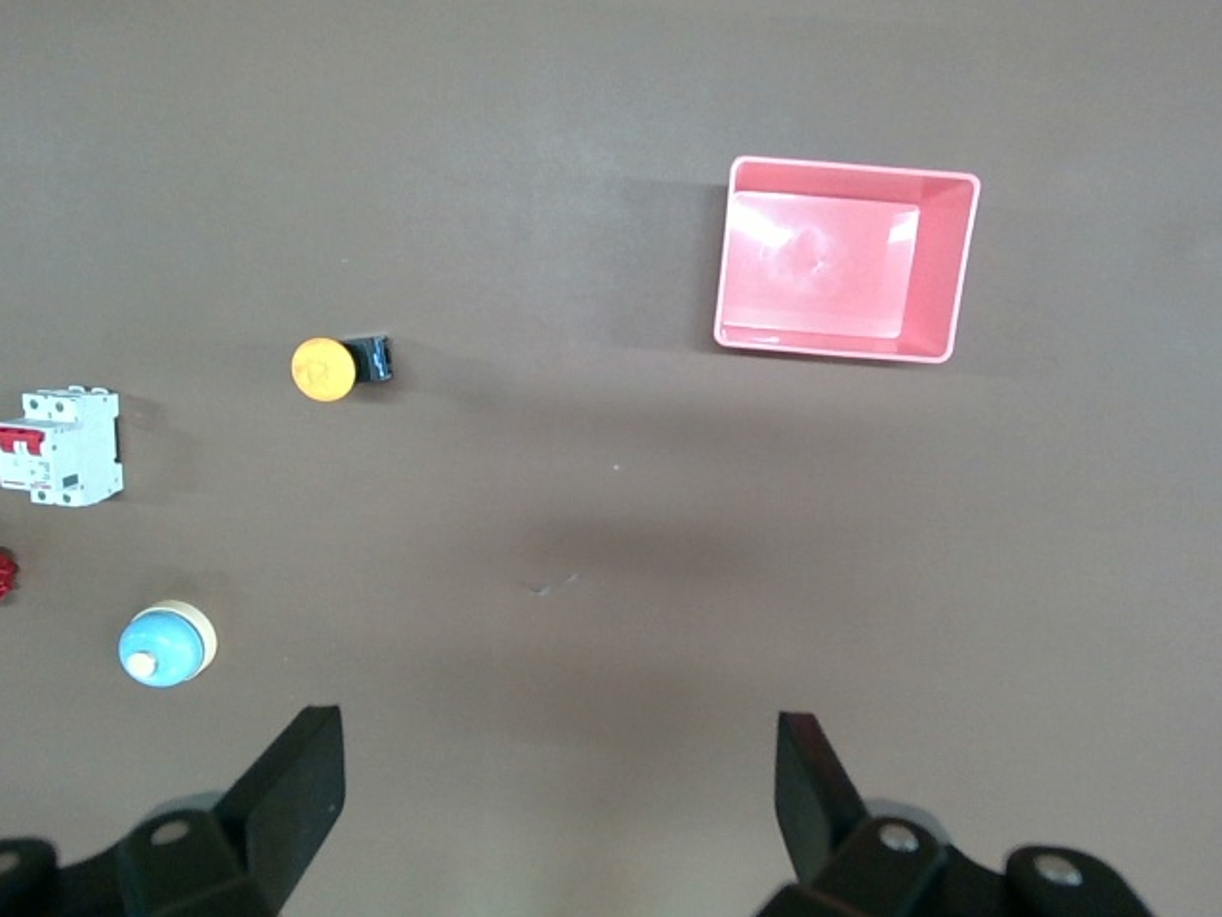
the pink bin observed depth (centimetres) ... 49.7
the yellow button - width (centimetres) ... 3.9
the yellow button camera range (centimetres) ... 45.7
